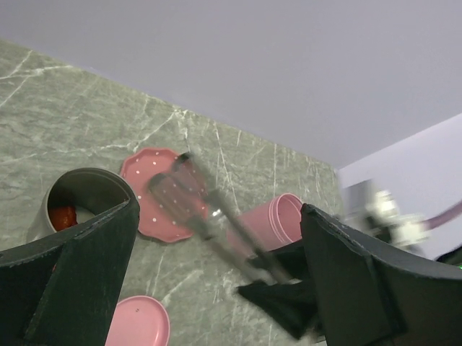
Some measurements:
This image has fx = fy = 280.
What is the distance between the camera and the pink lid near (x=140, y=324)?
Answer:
about 17.3 inches
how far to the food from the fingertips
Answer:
about 14.1 inches
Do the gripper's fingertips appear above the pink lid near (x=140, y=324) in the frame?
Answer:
yes
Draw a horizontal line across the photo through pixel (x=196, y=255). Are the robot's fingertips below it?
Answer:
no
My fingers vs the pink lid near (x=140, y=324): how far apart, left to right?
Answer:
left 5.3 inches
